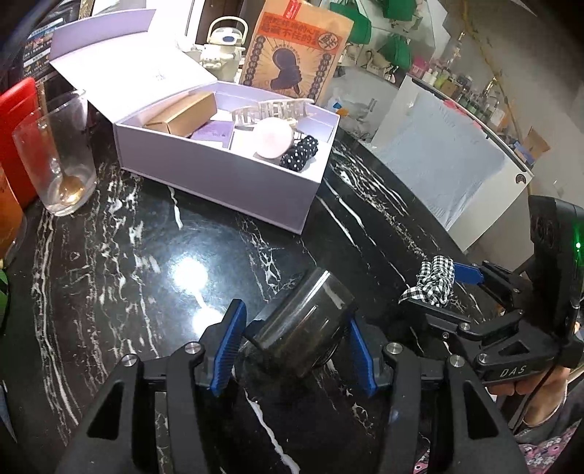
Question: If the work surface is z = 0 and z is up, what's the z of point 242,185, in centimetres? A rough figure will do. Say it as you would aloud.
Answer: three centimetres

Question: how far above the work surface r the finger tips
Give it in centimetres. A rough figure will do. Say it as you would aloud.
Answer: three centimetres

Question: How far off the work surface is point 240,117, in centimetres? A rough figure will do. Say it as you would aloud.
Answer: two centimetres

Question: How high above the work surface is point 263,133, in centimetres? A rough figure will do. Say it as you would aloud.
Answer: three centimetres

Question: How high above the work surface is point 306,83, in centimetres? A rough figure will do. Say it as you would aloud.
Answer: eight centimetres

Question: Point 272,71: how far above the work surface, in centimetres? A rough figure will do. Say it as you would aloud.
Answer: nine centimetres

